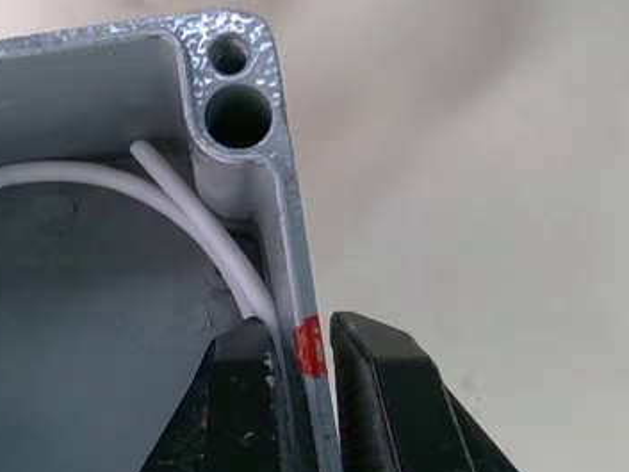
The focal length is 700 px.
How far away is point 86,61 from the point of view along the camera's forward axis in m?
0.082

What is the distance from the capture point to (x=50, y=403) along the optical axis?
10.6cm

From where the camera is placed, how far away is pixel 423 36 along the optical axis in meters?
0.152

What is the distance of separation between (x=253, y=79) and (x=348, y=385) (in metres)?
0.038

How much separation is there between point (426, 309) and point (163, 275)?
55 mm

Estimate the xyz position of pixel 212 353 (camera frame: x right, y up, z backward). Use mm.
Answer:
(-13, -15, -86)

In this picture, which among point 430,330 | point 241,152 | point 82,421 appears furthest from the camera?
point 430,330

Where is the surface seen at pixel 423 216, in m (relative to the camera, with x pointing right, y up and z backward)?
(0.021, 0.004, -0.143)

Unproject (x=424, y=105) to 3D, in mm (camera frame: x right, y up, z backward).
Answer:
(22, 26, -149)

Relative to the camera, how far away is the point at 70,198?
11.3 cm

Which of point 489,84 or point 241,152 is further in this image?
point 489,84

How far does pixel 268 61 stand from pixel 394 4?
0.077 m

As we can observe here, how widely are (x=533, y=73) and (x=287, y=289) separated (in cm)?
9.2

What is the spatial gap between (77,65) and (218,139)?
0.065ft

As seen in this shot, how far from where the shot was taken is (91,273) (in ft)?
0.363

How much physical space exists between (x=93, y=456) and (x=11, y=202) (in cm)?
4.4

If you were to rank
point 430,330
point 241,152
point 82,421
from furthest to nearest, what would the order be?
point 430,330 → point 82,421 → point 241,152

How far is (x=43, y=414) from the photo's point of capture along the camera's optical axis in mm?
106

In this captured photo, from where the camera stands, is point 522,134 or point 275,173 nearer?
point 275,173

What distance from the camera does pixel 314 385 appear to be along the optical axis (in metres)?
0.080

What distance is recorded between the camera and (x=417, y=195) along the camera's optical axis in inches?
5.68

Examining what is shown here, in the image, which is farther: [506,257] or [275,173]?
[506,257]

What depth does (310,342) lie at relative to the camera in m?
0.081
